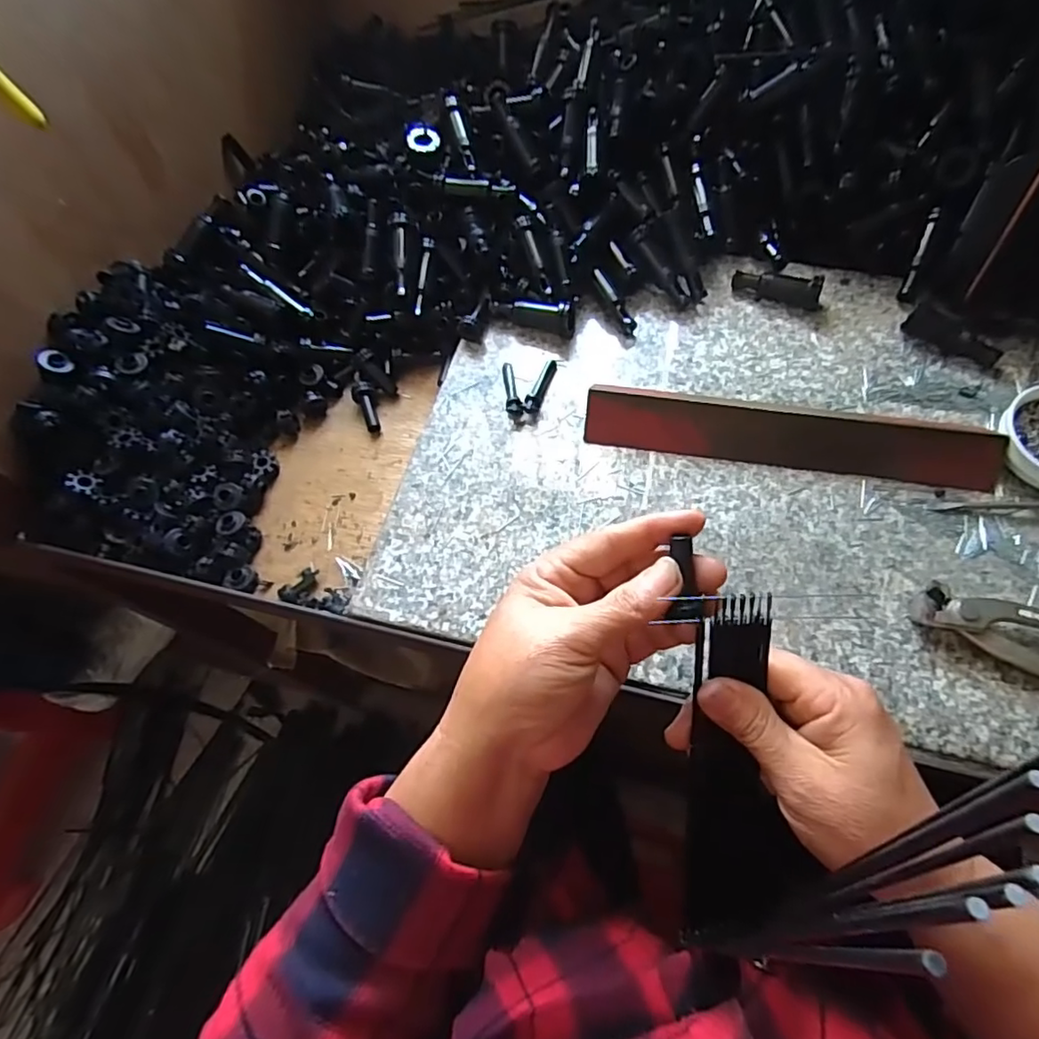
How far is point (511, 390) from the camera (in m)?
0.412
